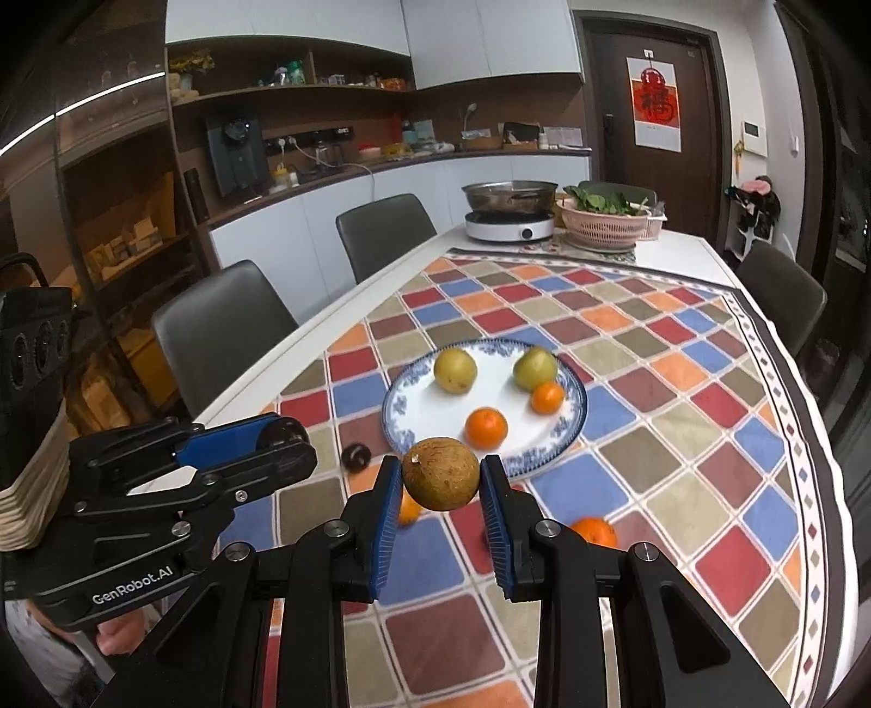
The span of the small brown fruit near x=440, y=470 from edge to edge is 2.7 cm.
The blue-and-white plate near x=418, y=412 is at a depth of 36.1 cm.
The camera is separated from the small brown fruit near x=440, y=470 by 10.9 cm.
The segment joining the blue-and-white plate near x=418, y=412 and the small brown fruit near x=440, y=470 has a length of 25.3 cm.
